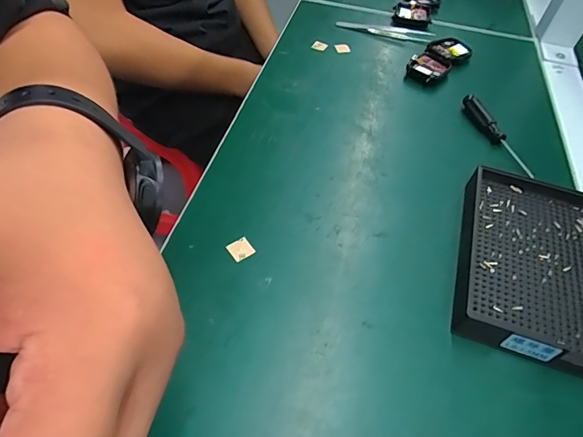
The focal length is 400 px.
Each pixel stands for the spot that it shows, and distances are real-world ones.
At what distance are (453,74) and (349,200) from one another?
232 mm

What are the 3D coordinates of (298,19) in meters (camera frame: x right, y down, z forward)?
(0.009, -0.253, 0.506)

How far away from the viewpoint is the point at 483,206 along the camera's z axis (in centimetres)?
29.5

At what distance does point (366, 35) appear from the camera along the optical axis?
0.477 m

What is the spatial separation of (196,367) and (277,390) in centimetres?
4.7

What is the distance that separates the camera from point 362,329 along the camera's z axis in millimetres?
244

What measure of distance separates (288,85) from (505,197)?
225 mm

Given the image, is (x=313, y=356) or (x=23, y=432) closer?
(x=23, y=432)

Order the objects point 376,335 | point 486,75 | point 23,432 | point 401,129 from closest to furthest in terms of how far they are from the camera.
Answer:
point 23,432 < point 376,335 < point 401,129 < point 486,75

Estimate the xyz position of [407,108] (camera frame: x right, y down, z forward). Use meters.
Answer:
(0.113, -0.107, 0.391)

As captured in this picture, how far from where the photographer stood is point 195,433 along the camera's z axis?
0.205m

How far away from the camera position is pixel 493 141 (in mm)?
364

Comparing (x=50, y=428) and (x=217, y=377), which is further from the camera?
(x=217, y=377)

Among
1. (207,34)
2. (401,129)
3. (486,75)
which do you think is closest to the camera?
(401,129)

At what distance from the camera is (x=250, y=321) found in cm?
24.3

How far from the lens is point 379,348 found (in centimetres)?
23.9

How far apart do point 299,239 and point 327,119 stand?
0.459 ft

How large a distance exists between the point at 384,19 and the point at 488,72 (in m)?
0.143

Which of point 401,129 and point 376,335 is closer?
point 376,335

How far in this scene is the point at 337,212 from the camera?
0.302 meters

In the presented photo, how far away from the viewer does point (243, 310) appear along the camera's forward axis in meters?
0.248

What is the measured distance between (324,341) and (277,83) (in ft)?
0.879

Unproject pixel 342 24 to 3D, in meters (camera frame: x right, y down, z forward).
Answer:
(0.063, -0.239, 0.491)
